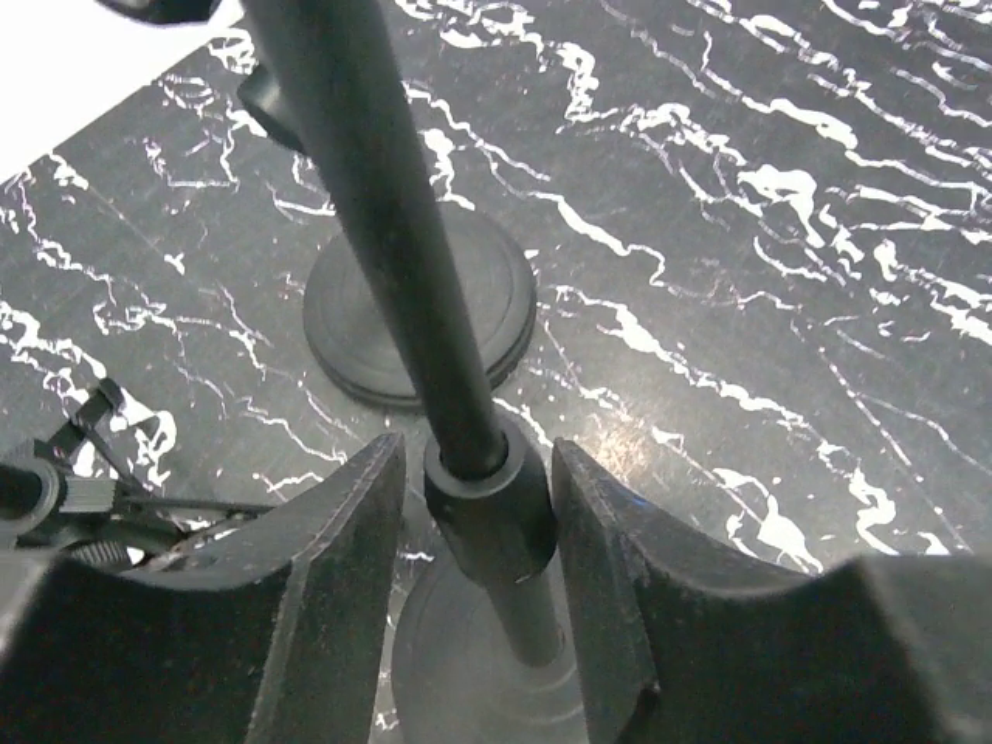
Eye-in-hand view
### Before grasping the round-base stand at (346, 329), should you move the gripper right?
no

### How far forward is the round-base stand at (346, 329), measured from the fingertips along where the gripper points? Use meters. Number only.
0.116

